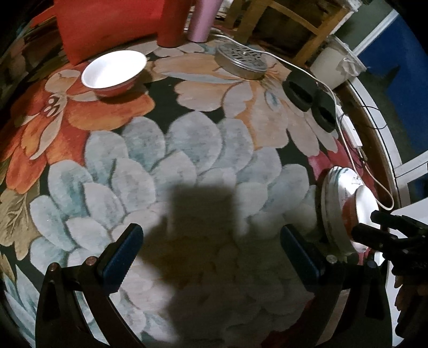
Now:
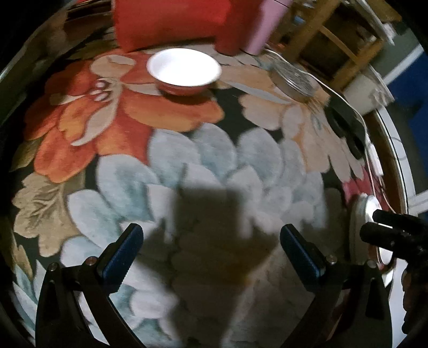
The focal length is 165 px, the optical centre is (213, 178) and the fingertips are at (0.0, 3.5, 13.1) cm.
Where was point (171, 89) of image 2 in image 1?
[102, 93]
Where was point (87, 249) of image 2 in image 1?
[46, 247]
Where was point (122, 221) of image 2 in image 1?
[67, 219]
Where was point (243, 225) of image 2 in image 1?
[174, 213]
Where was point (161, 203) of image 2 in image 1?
[95, 198]
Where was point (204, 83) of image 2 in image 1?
[128, 80]
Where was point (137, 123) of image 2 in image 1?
[76, 130]
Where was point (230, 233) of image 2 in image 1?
[161, 222]
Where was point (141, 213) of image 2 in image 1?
[80, 210]
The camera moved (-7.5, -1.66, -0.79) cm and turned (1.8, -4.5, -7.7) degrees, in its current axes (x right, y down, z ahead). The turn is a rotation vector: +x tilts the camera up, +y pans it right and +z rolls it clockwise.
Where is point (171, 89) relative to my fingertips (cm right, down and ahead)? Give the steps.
Same point in image 1: (102, 93)
Lens distortion: too large to triangulate
Depth by eye ≈ 20.1 cm
Right of the camera ≈ -5.9 cm
Down from the camera ≈ -12.4 cm
Offset = (right, down, depth) − fingertips = (-5.9, -12.4, 20.1) − (0.0, 3.5, 13.1) = (-5.9, -15.9, 7.0) cm
If I closed now, would that point be between the fingertips? no
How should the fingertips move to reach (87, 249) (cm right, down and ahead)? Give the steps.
Same point in image 1: (46, 247)
Lens distortion: too large to triangulate
Depth by eye ≈ 13.7 cm
Right of the camera ≈ -14.7 cm
Down from the camera ≈ 8.2 cm
Offset = (right, down, depth) − fingertips = (-14.7, 8.2, 13.7) − (0.0, 3.5, 13.1) = (-14.7, 4.7, 0.6) cm
If I closed now, would that point be between the fingertips? no
